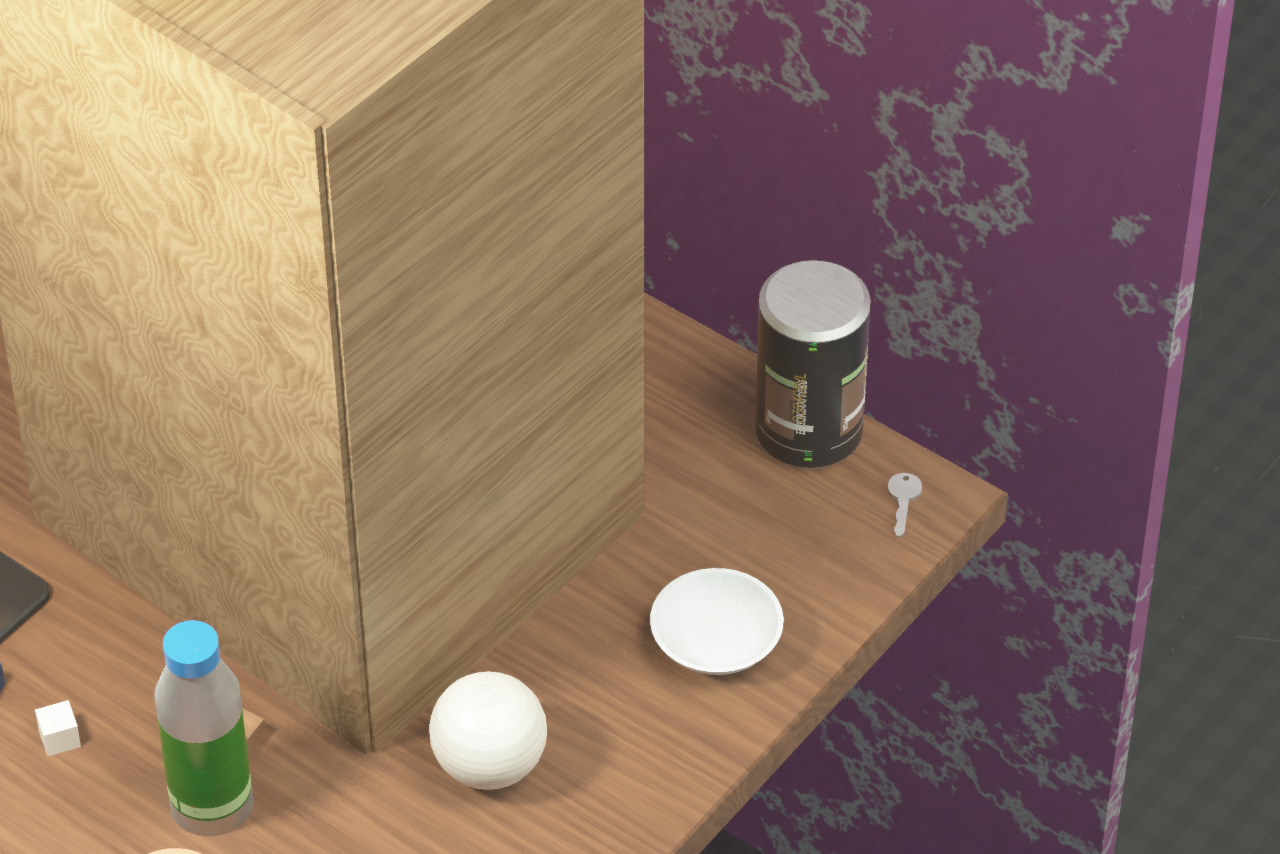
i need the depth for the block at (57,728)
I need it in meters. about 2.41 meters
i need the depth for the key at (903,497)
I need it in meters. about 2.54 meters
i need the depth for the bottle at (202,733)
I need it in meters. about 2.31 meters
